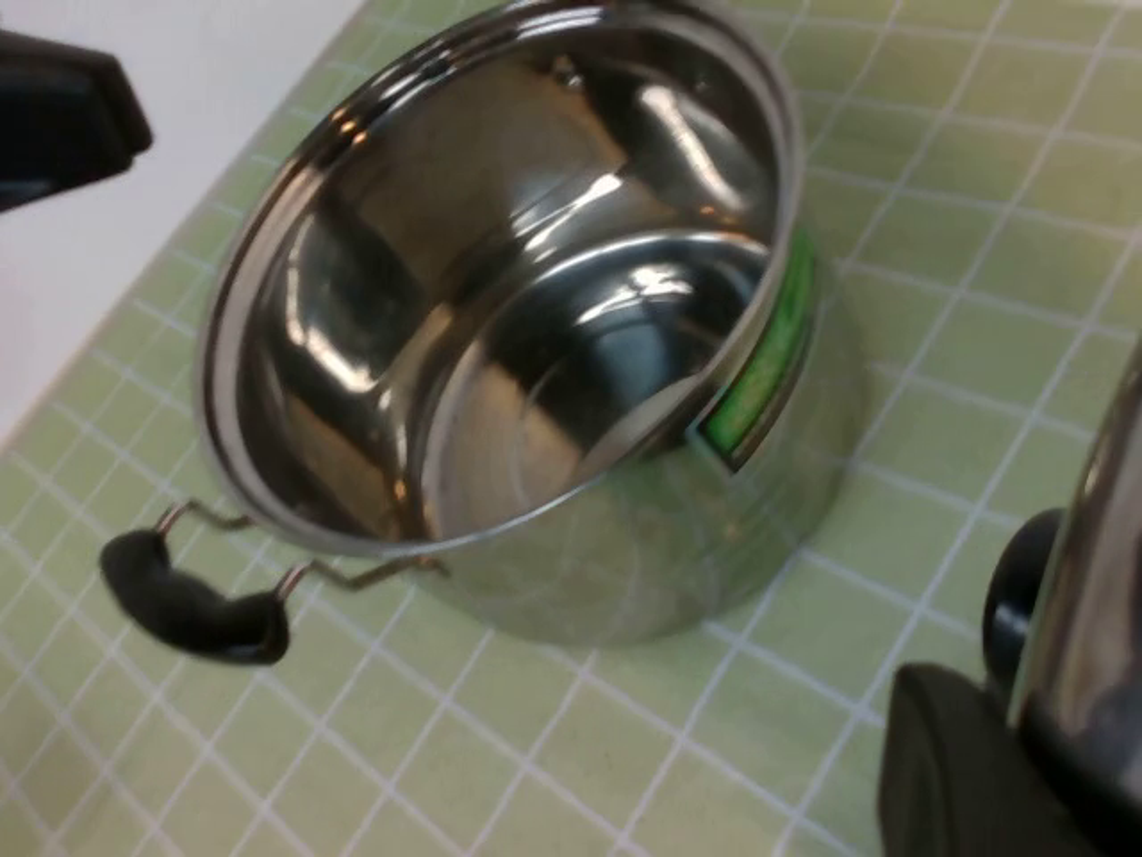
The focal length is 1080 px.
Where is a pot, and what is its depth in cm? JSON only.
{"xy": [529, 357], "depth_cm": 48.8}
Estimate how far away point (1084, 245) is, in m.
0.402
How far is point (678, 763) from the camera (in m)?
0.379
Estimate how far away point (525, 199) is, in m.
0.471
